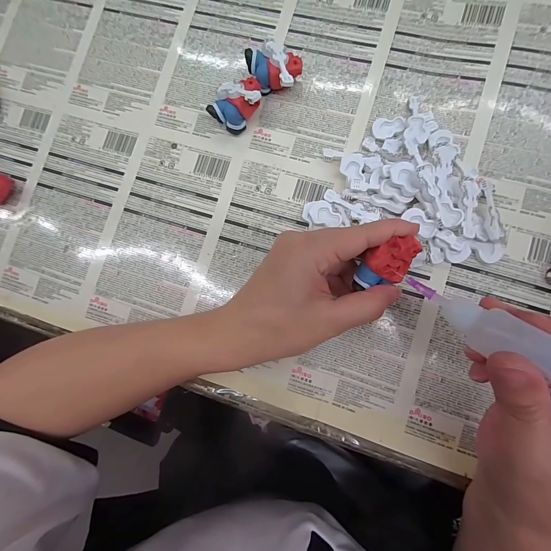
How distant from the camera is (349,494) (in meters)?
0.32

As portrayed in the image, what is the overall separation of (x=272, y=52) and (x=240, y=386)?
0.28 metres

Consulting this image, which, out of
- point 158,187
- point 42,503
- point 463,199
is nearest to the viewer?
point 42,503

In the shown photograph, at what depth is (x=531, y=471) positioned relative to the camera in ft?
0.42

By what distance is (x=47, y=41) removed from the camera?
29.8cm

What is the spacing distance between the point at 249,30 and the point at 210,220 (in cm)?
18.7

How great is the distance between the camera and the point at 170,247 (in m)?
0.26

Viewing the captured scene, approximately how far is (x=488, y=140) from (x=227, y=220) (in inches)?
8.87

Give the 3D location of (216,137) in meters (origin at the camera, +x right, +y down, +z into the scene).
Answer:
(-0.054, -0.128, 0.268)

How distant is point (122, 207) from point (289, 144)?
0.16m

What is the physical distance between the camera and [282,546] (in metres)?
0.18

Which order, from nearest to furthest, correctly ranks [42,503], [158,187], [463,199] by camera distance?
[42,503]
[463,199]
[158,187]

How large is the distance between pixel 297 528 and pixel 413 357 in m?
0.14

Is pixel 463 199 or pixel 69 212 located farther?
pixel 69 212

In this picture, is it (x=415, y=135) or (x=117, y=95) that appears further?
(x=117, y=95)

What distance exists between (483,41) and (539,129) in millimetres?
90

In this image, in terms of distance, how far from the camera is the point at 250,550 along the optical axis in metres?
0.18

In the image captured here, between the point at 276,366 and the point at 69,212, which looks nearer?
the point at 276,366

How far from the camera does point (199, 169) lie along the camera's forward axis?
0.27 m

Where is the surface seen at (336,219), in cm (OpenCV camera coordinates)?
(5.0, -4.6, 23.6)

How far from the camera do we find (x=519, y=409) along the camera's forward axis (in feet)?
0.42

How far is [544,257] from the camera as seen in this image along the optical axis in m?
0.22

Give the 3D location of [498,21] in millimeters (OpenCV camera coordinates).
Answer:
(190, -216, 246)
